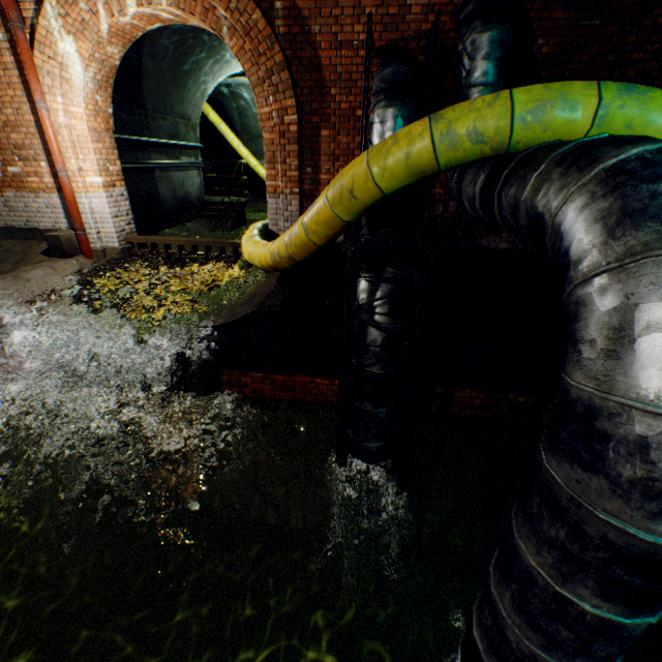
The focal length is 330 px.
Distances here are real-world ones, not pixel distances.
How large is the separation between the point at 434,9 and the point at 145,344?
6.27 metres

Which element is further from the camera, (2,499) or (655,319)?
(2,499)

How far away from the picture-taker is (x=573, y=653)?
155 cm

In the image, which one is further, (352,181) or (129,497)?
(129,497)

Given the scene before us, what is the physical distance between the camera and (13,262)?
20.7ft

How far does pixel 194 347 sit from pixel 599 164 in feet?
15.0

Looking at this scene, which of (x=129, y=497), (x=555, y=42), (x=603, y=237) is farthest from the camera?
(x=129, y=497)

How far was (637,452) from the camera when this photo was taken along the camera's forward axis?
112cm

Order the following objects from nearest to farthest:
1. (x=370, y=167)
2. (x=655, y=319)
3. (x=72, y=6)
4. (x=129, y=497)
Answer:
1. (x=655, y=319)
2. (x=370, y=167)
3. (x=72, y=6)
4. (x=129, y=497)

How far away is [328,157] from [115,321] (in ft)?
14.5

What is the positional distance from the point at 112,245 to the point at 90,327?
2.33 meters

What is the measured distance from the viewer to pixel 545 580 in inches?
59.8

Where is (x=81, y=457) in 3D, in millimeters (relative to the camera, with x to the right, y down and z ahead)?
(-4729, 2399, 6266)

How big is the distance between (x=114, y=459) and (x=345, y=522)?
462 cm

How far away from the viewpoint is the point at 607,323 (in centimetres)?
119

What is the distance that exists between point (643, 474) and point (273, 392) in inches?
170

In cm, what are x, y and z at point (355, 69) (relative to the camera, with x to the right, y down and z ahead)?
(36, -388, 492)

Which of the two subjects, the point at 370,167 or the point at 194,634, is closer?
the point at 370,167

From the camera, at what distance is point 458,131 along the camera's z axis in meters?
2.29

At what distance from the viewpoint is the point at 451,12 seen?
4508 mm

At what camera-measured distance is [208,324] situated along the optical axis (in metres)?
4.54

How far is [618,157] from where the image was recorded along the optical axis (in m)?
1.35

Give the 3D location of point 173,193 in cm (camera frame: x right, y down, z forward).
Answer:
(-456, -396, 956)
